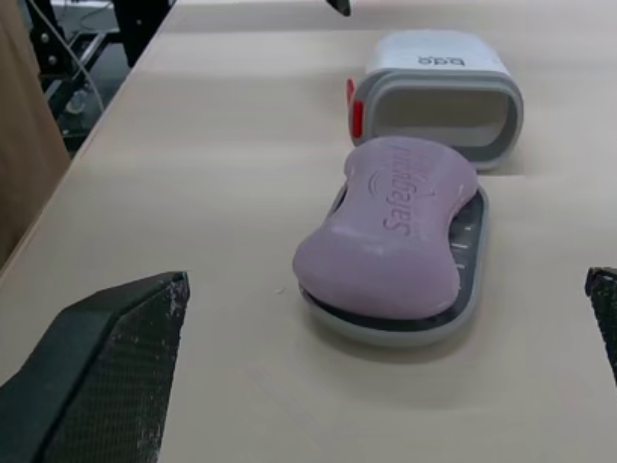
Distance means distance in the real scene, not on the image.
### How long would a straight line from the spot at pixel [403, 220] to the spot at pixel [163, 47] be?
Approximately 11.4 inches

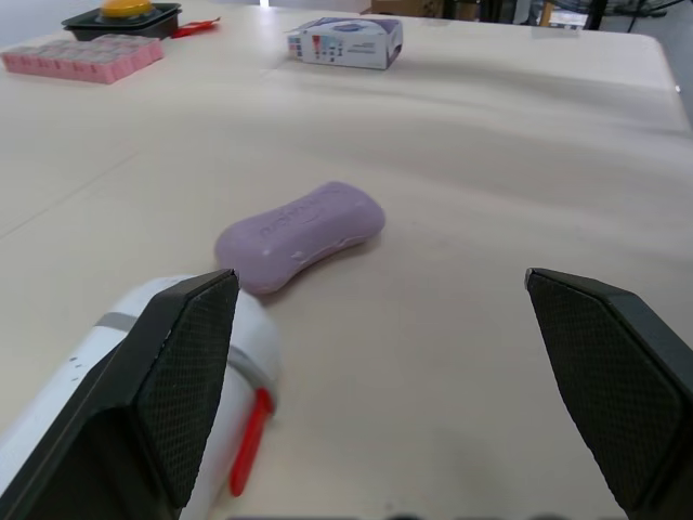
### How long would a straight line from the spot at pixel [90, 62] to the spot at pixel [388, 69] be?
Approximately 12.5 inches

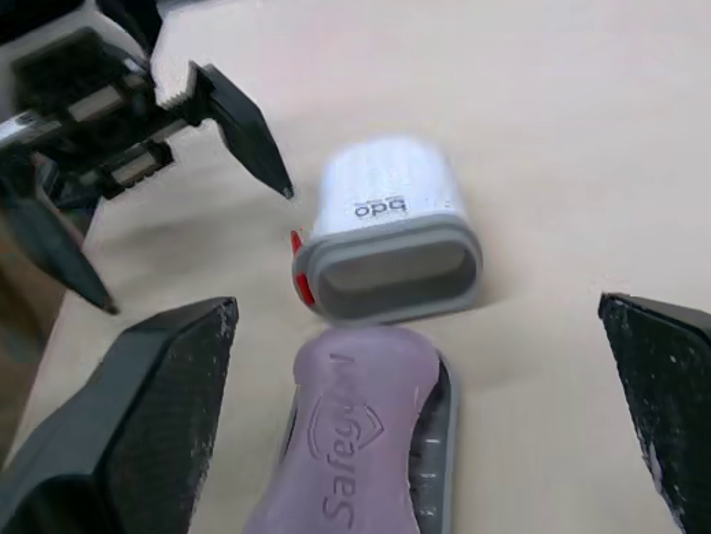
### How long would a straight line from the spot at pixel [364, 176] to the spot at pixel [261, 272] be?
Approximately 2.7 inches

